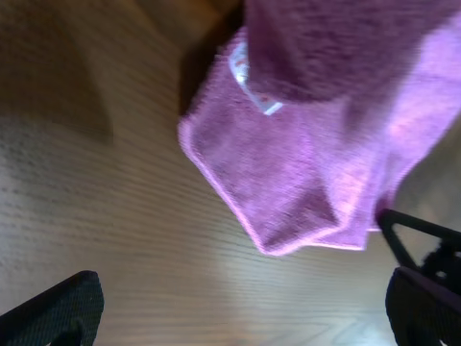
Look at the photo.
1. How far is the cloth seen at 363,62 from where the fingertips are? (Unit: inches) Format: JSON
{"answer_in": 3}
